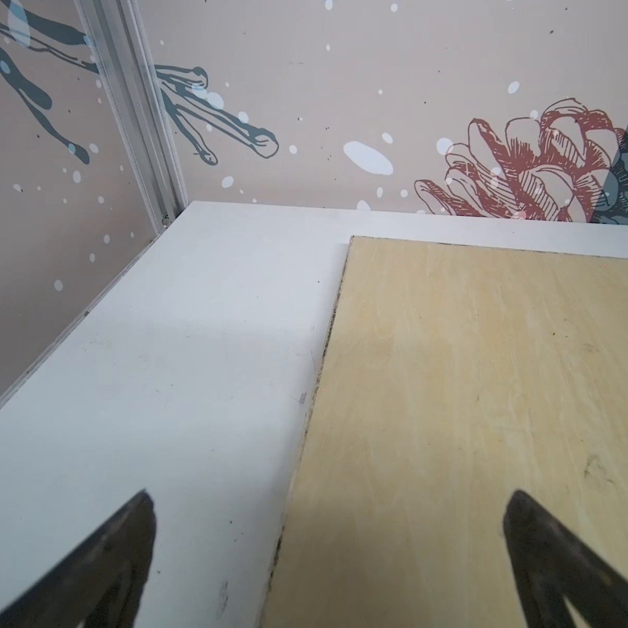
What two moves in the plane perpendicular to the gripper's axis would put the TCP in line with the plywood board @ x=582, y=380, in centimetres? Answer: right: 15.7, down: 4.8
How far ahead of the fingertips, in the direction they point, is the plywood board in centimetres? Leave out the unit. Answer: 11.2
